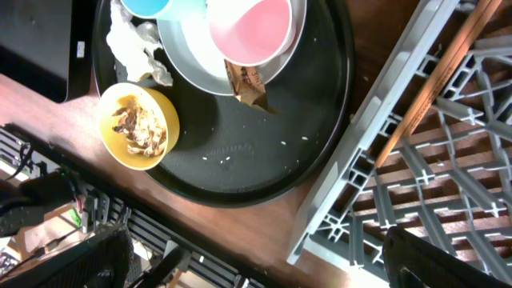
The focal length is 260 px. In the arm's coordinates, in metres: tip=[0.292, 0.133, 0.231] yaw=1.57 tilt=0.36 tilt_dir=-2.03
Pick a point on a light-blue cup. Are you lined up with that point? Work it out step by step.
Light-blue cup: at (171, 11)
Where the gripper would land: (319, 122)
Gap right in the image ≈ -0.142 m
Gap up in the image ≈ 0.116 m
Image right, in the arm's axes = (cos(yaw), sin(yaw)) = (cos(1.57), sin(1.57)) = (0.001, 1.000)
Image up, in the arm's axes = (-sin(yaw), cos(yaw)) = (-1.000, 0.001)
Move = gap right × image right + gap up × image up = -0.142 × (0.001, 1.000) + 0.116 × (-1.000, 0.001) = (-0.116, -0.142) m
New position = tip + move = (0.292, 0.133) + (-0.116, -0.142) = (0.176, -0.009) m
Length of the move = √((-0.116)² + (-0.142)²) = 0.183 m
Lined up (within 0.02 m)? 0.183 ≥ 0.02, so no
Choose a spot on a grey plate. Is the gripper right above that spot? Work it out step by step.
Grey plate: at (194, 55)
Where the gripper would land: (319, 122)
Gap right in the image ≈ -0.165 m
Gap up in the image ≈ 0.079 m
Image right, in the arm's axes = (cos(yaw), sin(yaw)) = (cos(1.57), sin(1.57)) = (0.001, 1.000)
Image up, in the arm's axes = (-sin(yaw), cos(yaw)) = (-1.000, 0.001)
Move = gap right × image right + gap up × image up = -0.165 × (0.001, 1.000) + 0.079 × (-1.000, 0.001) = (-0.079, -0.165) m
New position = tip + move = (0.292, 0.133) + (-0.079, -0.165) = (0.213, -0.032) m
Length of the move = √((-0.079)² + (-0.165)²) = 0.183 m
Lined up (within 0.02 m)? 0.183 ≥ 0.02, so no
